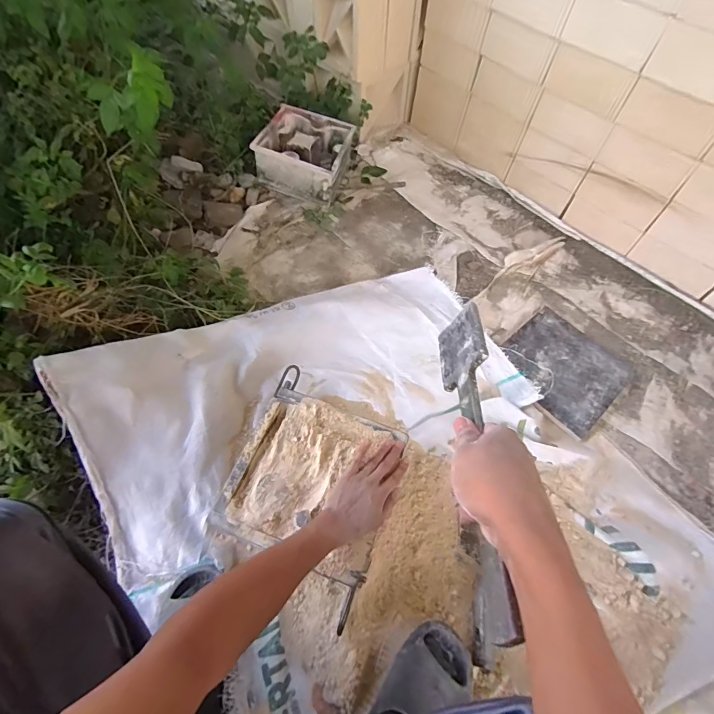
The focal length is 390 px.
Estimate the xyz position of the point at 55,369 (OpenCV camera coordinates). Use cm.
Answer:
(-51.3, 2.1, 66.5)

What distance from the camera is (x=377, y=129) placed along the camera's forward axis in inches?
49.10

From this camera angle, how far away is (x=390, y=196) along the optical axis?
115.7 cm

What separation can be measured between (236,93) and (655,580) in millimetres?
1573

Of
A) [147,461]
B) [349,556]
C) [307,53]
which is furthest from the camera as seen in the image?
[307,53]

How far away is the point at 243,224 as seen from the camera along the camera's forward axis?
41.21 inches

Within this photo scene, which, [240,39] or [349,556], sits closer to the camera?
[349,556]

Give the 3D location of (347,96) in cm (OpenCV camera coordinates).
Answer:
(-2.8, -75.7, 113.5)

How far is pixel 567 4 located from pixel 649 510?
3.384 feet

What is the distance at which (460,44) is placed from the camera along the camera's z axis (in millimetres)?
1038

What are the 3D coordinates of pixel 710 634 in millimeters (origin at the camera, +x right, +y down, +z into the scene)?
(546, 429, 602)

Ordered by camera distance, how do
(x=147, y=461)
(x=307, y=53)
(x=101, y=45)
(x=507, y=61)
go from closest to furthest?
(x=147, y=461) < (x=101, y=45) < (x=507, y=61) < (x=307, y=53)

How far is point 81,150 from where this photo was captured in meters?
0.816

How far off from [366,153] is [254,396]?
0.850m

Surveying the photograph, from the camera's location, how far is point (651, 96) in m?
0.804

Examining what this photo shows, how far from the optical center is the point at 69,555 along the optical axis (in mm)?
380

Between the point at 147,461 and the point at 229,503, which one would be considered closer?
the point at 229,503

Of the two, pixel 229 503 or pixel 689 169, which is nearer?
pixel 229 503

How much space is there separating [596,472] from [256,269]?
2.881 ft

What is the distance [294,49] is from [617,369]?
1.228 metres

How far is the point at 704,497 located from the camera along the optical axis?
2.396 feet

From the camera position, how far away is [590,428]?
794 millimetres

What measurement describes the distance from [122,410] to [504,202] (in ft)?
3.675
